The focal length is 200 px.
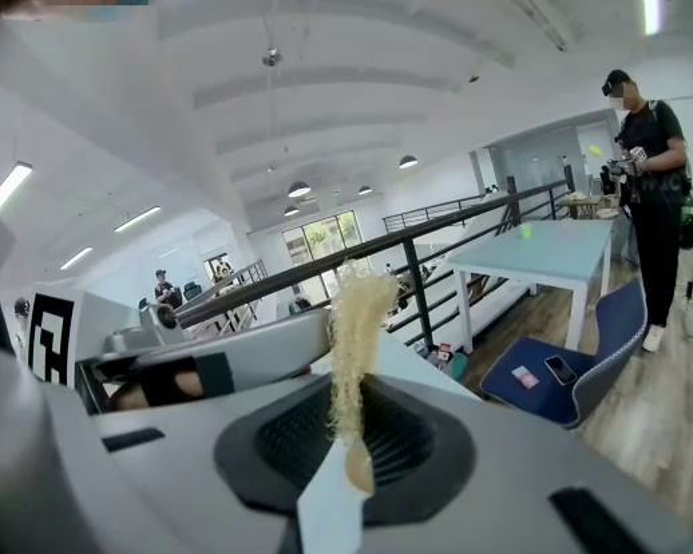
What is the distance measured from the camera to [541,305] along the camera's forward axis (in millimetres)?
1387

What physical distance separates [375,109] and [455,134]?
86.53 inches

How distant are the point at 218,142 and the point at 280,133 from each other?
124.9 centimetres

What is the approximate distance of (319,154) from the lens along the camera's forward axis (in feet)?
16.416

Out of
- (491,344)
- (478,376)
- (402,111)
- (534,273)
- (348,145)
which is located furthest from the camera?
(348,145)

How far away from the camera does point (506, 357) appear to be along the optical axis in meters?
0.694

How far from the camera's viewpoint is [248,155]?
3.865 m

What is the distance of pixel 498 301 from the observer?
1.593m

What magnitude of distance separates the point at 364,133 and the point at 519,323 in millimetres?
5387

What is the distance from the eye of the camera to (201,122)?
7.879 ft

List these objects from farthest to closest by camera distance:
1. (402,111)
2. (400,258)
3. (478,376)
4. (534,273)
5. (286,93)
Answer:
(400,258) > (402,111) > (286,93) > (478,376) > (534,273)

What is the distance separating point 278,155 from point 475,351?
5326 millimetres

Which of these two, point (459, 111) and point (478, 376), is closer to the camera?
point (478, 376)

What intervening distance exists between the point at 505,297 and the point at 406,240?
129.5 centimetres

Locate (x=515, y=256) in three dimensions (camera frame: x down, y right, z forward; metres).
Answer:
(-0.111, 0.906, 0.886)

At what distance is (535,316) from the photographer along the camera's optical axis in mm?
1304

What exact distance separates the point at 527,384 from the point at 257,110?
14.742 feet

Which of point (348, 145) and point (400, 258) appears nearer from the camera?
point (348, 145)

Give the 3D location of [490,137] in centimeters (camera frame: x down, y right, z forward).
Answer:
(-320.4, 325.7, 344.3)

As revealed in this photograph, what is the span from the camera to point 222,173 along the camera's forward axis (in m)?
3.936

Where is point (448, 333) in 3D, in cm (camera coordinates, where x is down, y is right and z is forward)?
(43.0, 76.8, 138.7)

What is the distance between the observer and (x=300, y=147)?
4.395m

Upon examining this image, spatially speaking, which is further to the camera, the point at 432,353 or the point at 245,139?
the point at 245,139
